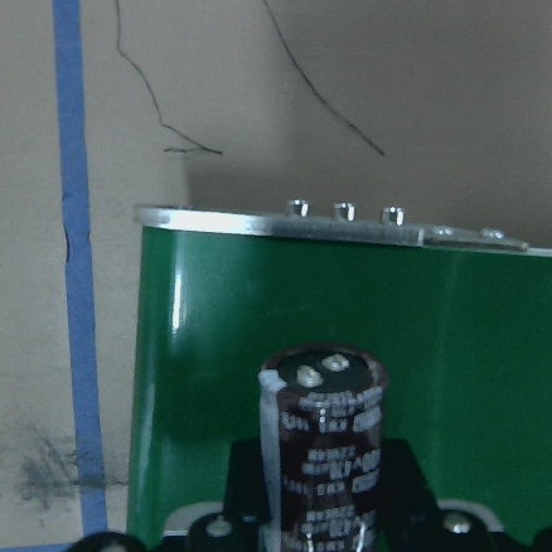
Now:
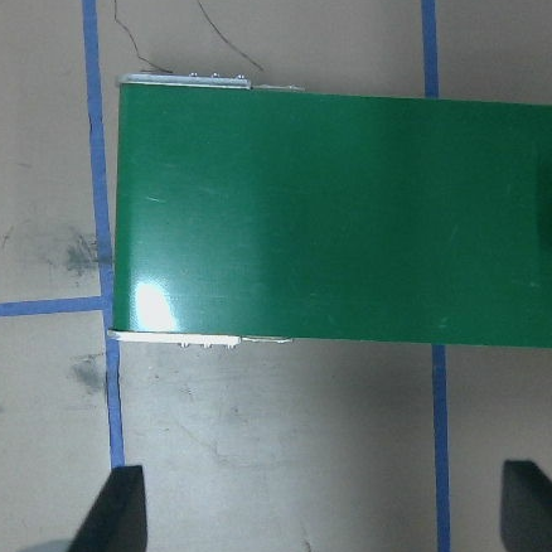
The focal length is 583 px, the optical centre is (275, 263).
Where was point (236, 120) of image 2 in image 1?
[387, 303]
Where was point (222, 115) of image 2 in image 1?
[360, 293]
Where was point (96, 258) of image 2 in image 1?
[76, 479]
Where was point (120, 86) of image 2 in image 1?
[146, 228]
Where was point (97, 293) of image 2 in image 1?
[77, 536]
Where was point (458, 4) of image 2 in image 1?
out of view
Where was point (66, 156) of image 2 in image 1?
[20, 300]
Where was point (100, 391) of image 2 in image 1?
out of view
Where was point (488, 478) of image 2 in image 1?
out of view
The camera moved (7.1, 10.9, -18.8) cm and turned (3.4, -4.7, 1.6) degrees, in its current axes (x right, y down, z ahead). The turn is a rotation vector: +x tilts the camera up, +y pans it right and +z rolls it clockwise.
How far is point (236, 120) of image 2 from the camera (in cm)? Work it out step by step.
Match in image 1: (387, 303)
Lens distortion: small
Corrected for the turn = (387, 303) rotated by (-3.4, 4.7, -1.6) degrees = (440, 335)
Disparity in y = 335 - 120 = 215 px
Pixels from centre = 335 - 263 = 72 px
Depth = (focal length * move down - pixels from centre * move ahead) / disparity = (583 * 10.9 - 72 * (-18.8)) / 215 = (6354.7 - (-1353.6)) / 215 = 7708.3 / 215 = 35.9 cm
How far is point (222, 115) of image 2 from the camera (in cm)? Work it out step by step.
Match in image 1: (360, 293)
Lens distortion: small
Corrected for the turn = (360, 293) rotated by (-3.4, 4.7, -1.6) degrees = (411, 325)
Disparity in y = 325 - 115 = 210 px
Pixels from centre = 325 - 263 = 62 px
Depth = (focal length * move down - pixels from centre * move ahead) / disparity = (583 * 10.9 - 62 * (-18.8)) / 210 = (6354.7 - (-1165.6)) / 210 = 7520.3 / 210 = 35.8 cm
